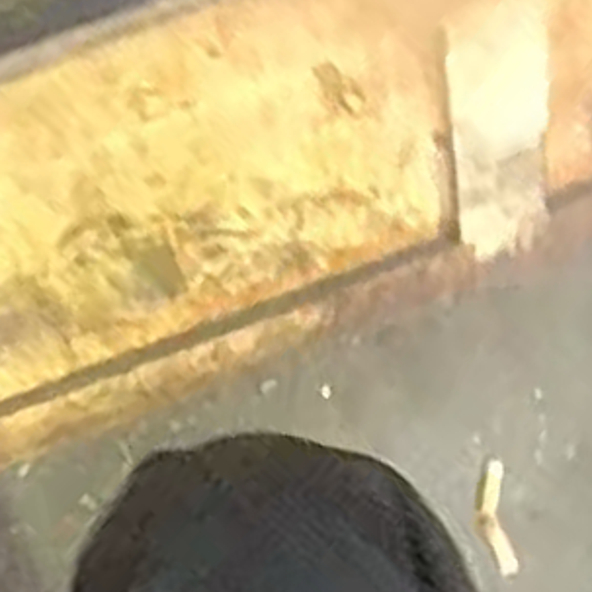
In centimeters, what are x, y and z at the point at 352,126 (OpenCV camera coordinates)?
(3.6, -10.8, 89.0)

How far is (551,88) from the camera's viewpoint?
91.8cm

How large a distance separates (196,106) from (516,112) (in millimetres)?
225

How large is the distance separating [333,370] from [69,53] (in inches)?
16.37

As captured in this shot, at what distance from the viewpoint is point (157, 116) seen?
80.3 cm

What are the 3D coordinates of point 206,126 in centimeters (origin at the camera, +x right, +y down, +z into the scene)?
(-5.3, -10.0, 83.2)

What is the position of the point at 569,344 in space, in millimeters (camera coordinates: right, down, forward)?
(208, 37, 1044)

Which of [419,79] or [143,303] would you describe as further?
[143,303]

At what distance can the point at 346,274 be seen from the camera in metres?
1.018

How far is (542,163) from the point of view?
986 mm

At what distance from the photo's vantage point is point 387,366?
1.070 meters

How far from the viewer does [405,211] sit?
98.0cm

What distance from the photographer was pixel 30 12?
0.602 m

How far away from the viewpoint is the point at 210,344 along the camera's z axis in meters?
1.030

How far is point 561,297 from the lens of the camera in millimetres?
1059

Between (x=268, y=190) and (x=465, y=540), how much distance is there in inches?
11.11

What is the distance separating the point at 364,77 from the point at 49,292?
24.8 cm

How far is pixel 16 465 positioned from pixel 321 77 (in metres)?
0.401

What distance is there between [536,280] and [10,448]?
41.7 cm
